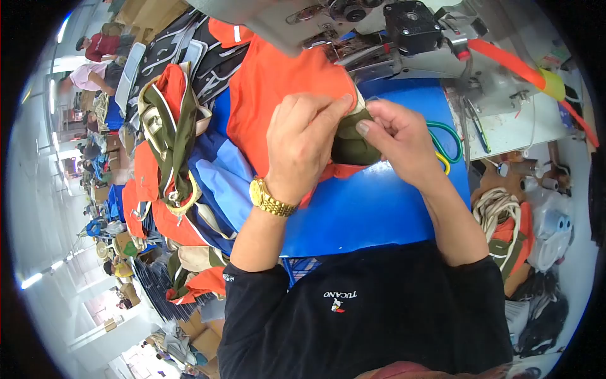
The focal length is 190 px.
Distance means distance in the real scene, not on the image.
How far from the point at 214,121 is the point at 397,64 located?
1.732ft

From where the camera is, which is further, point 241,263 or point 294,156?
point 241,263

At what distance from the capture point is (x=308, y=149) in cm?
18.5

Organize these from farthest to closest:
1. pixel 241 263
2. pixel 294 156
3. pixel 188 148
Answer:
pixel 188 148
pixel 241 263
pixel 294 156

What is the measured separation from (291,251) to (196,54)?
671mm

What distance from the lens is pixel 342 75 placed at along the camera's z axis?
199mm

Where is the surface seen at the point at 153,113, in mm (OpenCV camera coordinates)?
(-516, -280, 448)

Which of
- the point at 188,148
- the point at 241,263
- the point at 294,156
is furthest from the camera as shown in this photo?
the point at 188,148

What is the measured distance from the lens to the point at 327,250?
46.5 cm

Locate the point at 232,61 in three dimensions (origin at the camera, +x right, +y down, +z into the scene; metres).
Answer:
(-0.221, -0.398, 0.438)

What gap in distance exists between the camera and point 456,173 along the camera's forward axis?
0.29m

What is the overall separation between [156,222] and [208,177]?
609 mm

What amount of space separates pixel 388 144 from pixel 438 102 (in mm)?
213

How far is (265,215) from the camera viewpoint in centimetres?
26.7

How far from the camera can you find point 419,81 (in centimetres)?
27.5

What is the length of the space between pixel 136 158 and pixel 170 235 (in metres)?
0.53

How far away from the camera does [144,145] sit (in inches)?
28.40

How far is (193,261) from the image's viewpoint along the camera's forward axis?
2.154 feet

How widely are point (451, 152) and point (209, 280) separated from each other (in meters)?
0.98

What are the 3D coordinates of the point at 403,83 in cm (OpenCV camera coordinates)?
(17.9, -21.4, 28.6)

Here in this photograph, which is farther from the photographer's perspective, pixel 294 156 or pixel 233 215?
pixel 233 215

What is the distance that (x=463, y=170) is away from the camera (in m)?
0.29
